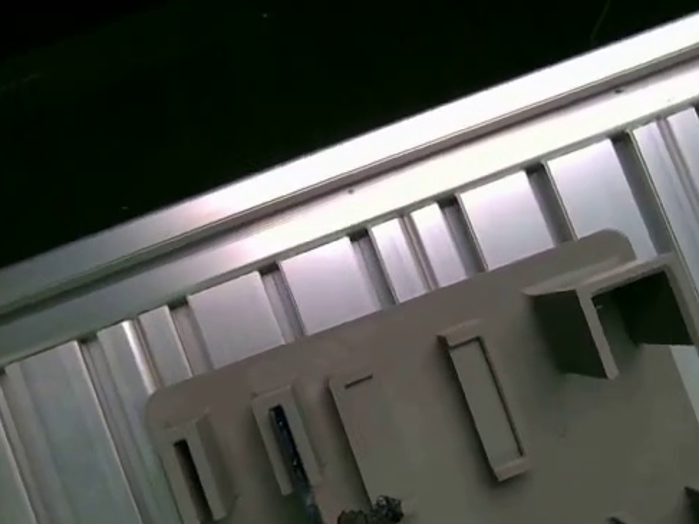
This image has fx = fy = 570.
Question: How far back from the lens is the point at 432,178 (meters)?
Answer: Around 0.243 meters

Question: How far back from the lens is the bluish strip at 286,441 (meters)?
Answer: Around 0.198 meters

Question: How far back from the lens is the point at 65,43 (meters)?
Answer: Around 0.949 meters

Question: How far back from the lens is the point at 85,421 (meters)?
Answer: Around 0.220 meters

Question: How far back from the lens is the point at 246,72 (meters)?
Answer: Around 0.959 meters

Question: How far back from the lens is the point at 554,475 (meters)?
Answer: Around 0.224 meters

